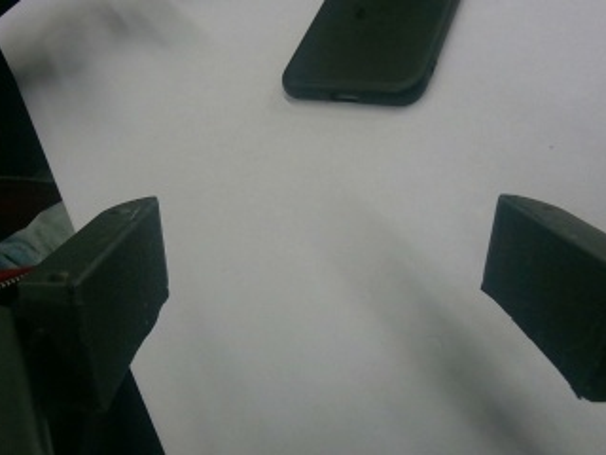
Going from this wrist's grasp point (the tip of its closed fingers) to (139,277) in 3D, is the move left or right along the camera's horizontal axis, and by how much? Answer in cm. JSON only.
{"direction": "left", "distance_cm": 4.1}

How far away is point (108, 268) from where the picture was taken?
7.2cm

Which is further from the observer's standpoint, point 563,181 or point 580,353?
point 563,181

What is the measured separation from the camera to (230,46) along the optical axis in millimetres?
268

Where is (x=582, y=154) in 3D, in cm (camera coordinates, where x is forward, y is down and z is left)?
(15.3, -2.7, -10.3)

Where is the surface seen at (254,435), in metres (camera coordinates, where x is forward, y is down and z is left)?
(0.144, 0.073, 0.017)

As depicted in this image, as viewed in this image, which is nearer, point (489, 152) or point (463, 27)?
point (489, 152)

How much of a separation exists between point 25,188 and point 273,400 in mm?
345

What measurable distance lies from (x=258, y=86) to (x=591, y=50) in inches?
6.32

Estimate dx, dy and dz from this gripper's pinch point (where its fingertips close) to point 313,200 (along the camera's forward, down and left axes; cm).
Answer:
(7.2, -1.9, 0.2)

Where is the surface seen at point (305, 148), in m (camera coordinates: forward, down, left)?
(0.201, -0.038, -0.001)

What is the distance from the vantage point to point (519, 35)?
0.625 ft

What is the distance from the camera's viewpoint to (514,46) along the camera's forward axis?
188 mm

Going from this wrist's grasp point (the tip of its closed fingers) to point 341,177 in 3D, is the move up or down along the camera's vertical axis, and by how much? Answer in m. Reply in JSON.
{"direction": "up", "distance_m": 0.029}

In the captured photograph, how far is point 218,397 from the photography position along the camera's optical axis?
0.16 m

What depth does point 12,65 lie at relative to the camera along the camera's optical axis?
0.38 metres

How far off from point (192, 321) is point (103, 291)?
11.1cm

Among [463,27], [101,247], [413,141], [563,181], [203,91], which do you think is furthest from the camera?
[203,91]

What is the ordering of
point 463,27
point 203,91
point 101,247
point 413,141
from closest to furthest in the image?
point 101,247 → point 413,141 → point 463,27 → point 203,91

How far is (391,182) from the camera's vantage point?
6.89 inches

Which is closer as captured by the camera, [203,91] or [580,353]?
[580,353]

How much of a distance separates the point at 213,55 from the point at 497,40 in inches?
6.73

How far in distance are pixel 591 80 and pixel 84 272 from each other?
0.635 ft

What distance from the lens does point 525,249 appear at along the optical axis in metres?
0.09

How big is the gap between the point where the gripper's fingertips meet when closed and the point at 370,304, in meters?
0.05

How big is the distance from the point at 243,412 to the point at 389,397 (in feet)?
0.17

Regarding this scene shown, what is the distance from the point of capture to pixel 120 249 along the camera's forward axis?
7.7 centimetres
